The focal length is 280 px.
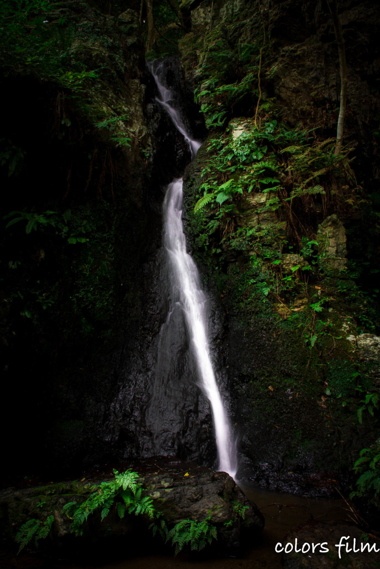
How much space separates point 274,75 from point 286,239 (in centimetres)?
483

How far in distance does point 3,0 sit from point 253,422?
872 cm

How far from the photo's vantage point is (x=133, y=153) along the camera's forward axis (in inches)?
280

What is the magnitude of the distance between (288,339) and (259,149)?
14.3 ft

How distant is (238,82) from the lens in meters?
7.77

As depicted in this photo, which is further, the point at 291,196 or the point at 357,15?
the point at 357,15

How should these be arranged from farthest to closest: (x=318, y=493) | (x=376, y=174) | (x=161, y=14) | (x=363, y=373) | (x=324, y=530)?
(x=161, y=14), (x=376, y=174), (x=363, y=373), (x=318, y=493), (x=324, y=530)

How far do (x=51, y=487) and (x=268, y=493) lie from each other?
2.89 metres

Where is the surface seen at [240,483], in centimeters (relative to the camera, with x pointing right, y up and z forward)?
(77, -303, 434)

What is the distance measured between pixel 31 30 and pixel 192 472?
9.47 m

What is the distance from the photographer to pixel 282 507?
12.0 feet

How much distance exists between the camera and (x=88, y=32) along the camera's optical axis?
7.86 meters

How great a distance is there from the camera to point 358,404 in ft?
14.8

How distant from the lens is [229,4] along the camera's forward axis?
9.26 metres

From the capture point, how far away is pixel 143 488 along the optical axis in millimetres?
3143

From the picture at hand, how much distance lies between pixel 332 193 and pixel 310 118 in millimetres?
2523

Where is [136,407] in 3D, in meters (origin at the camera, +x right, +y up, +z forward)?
(-0.97, -2.22, 5.12)

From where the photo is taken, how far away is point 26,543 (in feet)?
8.97

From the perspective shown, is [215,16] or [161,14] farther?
[161,14]

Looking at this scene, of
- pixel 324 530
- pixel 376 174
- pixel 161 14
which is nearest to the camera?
pixel 324 530

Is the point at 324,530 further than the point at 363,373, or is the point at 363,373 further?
the point at 363,373

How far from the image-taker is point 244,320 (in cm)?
564

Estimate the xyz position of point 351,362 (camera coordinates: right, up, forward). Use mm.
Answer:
(2697, -1304, 4754)
